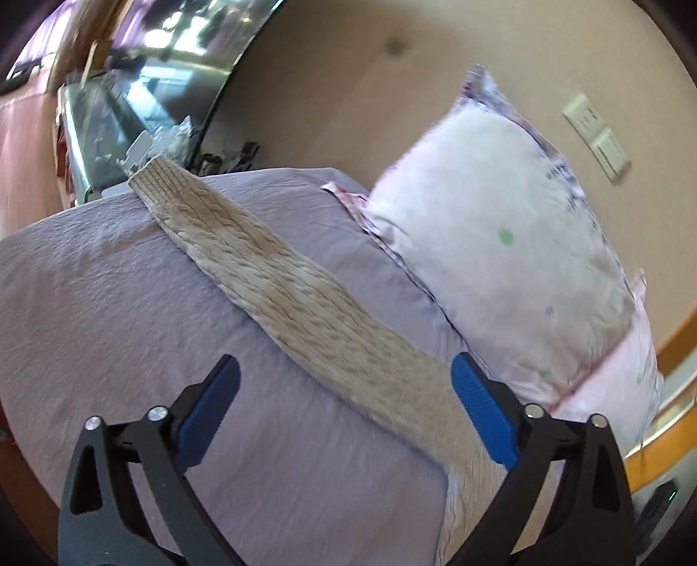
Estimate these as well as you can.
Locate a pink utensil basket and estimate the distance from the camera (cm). Not visible
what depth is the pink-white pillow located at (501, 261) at 35.6 cm
